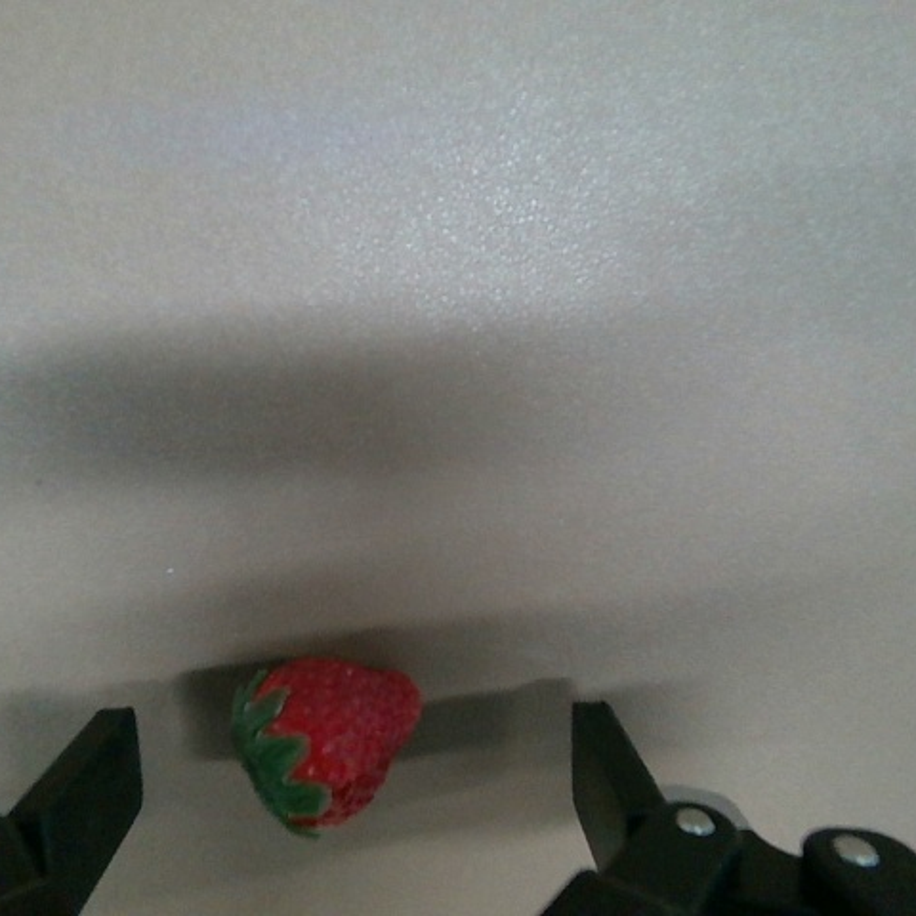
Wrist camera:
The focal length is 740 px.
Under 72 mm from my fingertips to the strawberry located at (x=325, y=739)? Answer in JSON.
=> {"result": true}
